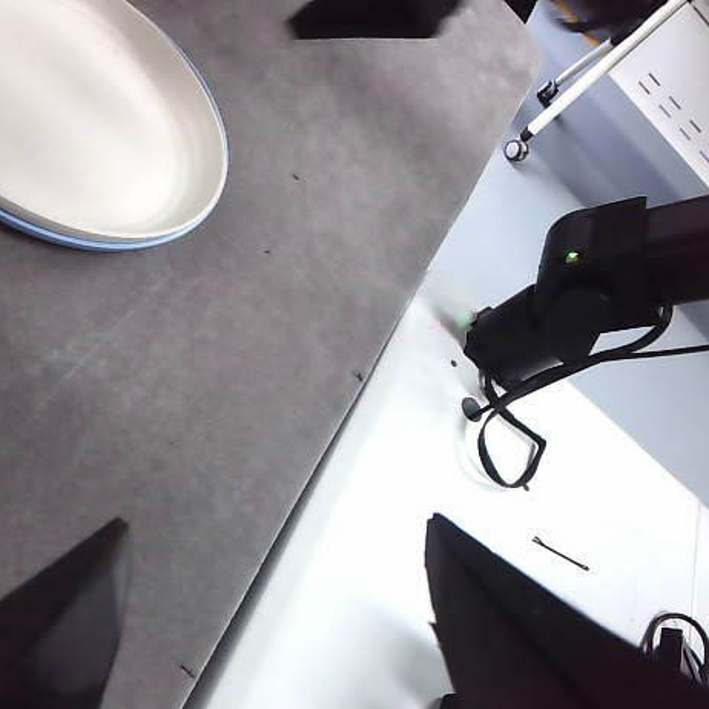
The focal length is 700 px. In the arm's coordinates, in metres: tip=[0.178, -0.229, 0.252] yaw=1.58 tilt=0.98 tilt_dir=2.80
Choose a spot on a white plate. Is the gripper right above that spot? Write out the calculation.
White plate: pixel (54, 115)
Going straight down, the gripper lands at: (34, 686)
Error right in the picture ≈ -0.046 m, ignoring height (the point only appears right of the landing spot because of the viewpoint)
Error up in the picture ≈ 0.309 m
Picture right, in the arm's axes = (cos(yaw), sin(yaw)) = (cos(1.58), sin(1.58)) = (-0.009, 1.000)
Picture up, in the arm's axes = (-sin(yaw), cos(yaw)) = (-1.000, -0.009)
Move = error right · picture right + error up · picture up = -0.046 · (-0.009, 1.000) + 0.309 · (-1.000, -0.009) = (-0.309, -0.049) m
Target = tip + move = (0.178, -0.229) + (-0.309, -0.049) = (-0.131, -0.278) m
Length of the move = √((-0.309)² + (-0.049)²) = 0.313 m
Lined up (within 0.02 m)? 0.313 ≥ 0.02, so no
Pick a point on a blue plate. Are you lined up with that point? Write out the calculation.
Blue plate: pixel (108, 241)
Going straight down, the gripper lands at: (34, 686)
Error right in the picture ≈ -0.005 m, ignoring height (the point only appears right of the landing spot because of the viewpoint)
Error up in the picture ≈ 0.225 m
Picture right, in the arm's axes = (cos(yaw), sin(yaw)) = (cos(1.58), sin(1.58)) = (-0.009, 1.000)
Picture up, in the arm's axes = (-sin(yaw), cos(yaw)) = (-1.000, -0.009)
Move = error right · picture right + error up · picture up = -0.005 · (-0.009, 1.000) + 0.225 · (-1.000, -0.009) = (-0.225, -0.007) m
Target = tip + move = (0.178, -0.229) + (-0.225, -0.007) = (-0.047, -0.236) m
Length of the move = √((-0.225)² + (-0.007)²) = 0.225 m
Lined up (within 0.02 m)? 0.225 ≥ 0.02, so no
